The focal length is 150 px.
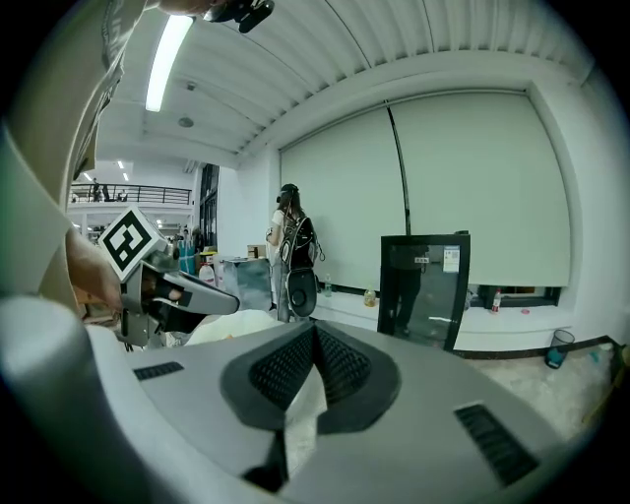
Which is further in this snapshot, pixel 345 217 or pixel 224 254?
pixel 224 254

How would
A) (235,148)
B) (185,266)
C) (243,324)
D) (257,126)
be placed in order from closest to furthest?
(243,324), (257,126), (235,148), (185,266)

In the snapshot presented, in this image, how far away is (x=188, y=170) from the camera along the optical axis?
17.528 ft

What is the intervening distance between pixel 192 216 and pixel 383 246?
772.0cm

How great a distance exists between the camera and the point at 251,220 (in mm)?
2366

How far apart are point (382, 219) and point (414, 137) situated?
90.9 centimetres

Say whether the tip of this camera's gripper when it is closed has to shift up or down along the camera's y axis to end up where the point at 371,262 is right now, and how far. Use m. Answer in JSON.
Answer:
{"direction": "down", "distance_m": 0.097}

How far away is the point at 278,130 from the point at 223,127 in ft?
2.93

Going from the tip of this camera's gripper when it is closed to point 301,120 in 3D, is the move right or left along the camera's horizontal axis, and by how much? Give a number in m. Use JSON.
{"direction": "left", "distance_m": 0.177}

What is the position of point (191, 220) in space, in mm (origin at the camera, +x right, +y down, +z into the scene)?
(-5584, -1244, 5481)

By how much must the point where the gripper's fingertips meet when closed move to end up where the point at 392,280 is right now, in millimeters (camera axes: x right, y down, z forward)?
(355, 94, 515)

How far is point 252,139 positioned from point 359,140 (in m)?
1.92

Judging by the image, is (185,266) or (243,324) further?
(185,266)

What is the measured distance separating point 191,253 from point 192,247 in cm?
15.3

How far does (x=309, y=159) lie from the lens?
6.050 feet

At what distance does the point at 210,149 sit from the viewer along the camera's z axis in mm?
2112

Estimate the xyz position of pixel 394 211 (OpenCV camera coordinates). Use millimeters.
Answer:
(749, -348, 1297)

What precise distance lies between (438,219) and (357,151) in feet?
3.58

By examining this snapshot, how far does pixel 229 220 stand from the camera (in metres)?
2.90

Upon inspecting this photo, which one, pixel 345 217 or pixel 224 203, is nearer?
pixel 345 217

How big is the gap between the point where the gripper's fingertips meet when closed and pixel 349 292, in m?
1.71

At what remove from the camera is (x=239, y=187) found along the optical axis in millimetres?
2602

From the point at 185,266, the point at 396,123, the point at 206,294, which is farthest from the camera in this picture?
the point at 185,266

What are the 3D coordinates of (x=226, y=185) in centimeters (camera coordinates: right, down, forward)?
(-206.3, -144.6, 300.9)

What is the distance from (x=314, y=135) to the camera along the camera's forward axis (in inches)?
69.77

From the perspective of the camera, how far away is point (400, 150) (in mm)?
1198

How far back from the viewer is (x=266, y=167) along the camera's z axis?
2084 mm
